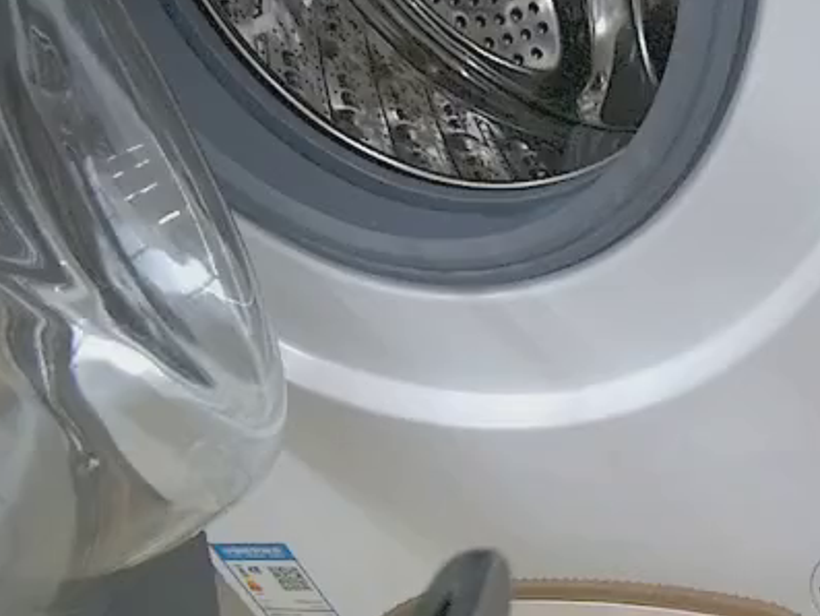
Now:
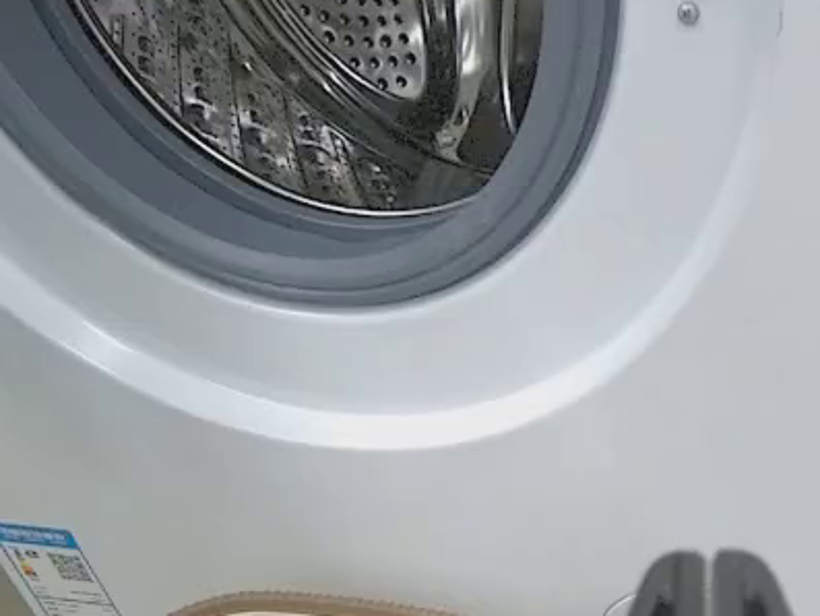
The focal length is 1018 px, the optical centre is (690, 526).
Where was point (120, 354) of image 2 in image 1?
[307, 365]
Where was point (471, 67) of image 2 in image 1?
[604, 27]
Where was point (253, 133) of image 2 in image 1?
[401, 130]
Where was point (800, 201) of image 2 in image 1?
out of view
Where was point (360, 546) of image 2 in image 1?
[557, 527]
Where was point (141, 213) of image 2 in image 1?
[307, 220]
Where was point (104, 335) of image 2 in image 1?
[289, 349]
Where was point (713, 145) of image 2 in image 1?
out of view
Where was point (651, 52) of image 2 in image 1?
out of view
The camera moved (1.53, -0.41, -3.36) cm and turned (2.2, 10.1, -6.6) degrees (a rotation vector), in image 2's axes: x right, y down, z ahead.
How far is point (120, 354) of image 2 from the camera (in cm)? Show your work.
Match in image 1: (307, 365)
Lens distortion: small
With the camera's turn undone = (307, 365) rotated by (-2.2, -10.1, 6.6) degrees = (110, 336)
Disparity in y = 336 - 354 = -18 px
Pixels from centre = 336 - 526 = -190 px
Depth = (focal length × move down - pixels from centre × move ahead) / disparity = (1018 × (-0.41) - (-190) × (-3.36)) / (-18) = (-417.38 - 638.4) / (-18) = -1055.78 / (-18) = 58.7 cm
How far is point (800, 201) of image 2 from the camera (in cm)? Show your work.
Match in image 1: out of view, so can't triangulate
Depth ≈ 44.0 cm
